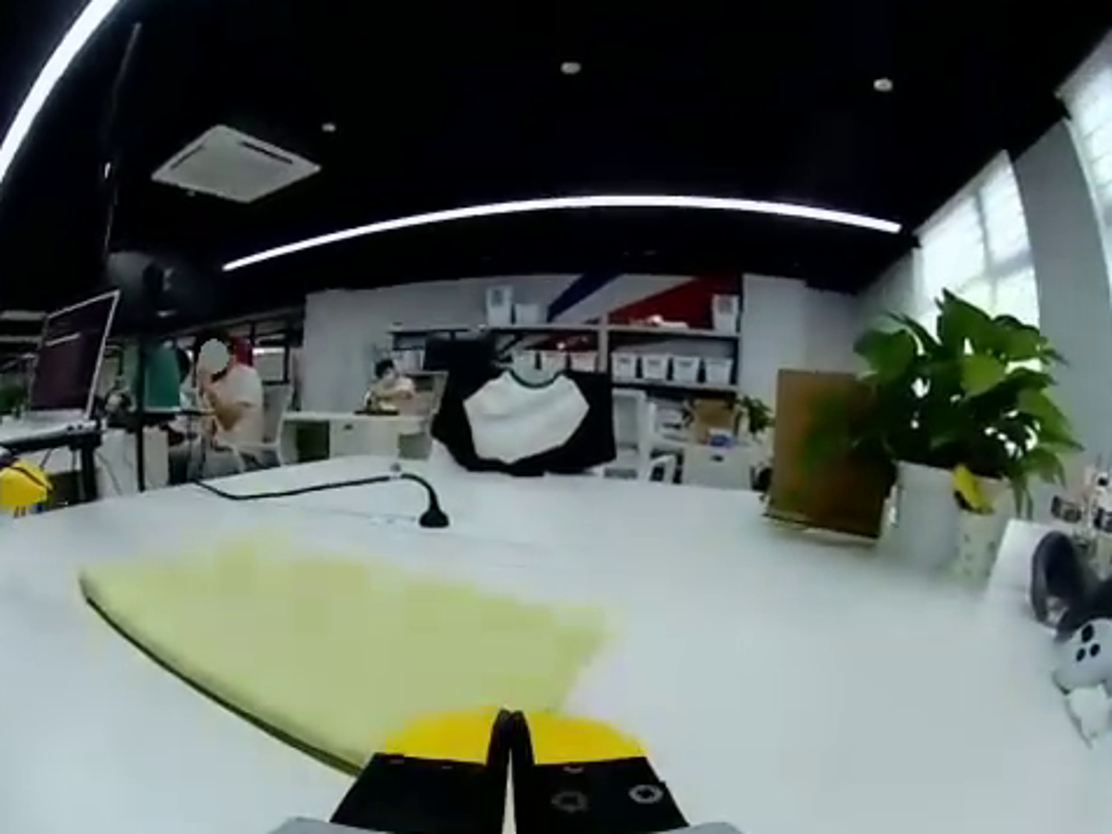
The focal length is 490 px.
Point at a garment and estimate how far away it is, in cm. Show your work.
Location: (498, 421)
Opposite edges: (438, 416), (613, 427)
Size in the image = √((613 − 438)² + (427 − 416)²) = 175 px
Actual size ≈ 45.1 cm
Depth = focal length × actual size / size in the image = 490 × 45.1 / 175 = 126.3 cm
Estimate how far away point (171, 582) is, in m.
0.323
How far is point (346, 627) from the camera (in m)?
0.308
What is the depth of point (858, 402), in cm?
53.0
